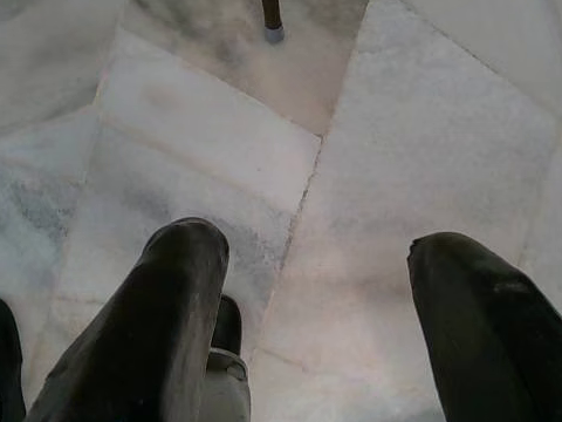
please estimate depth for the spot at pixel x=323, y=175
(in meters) 0.665 m
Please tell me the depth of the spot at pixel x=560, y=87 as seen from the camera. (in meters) 0.700 m
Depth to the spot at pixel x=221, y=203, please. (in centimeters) 65.3 cm
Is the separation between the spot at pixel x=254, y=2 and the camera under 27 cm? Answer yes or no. no
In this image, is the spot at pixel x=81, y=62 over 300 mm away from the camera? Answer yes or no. yes
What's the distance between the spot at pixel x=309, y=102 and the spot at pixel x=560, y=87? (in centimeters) 38.2 cm
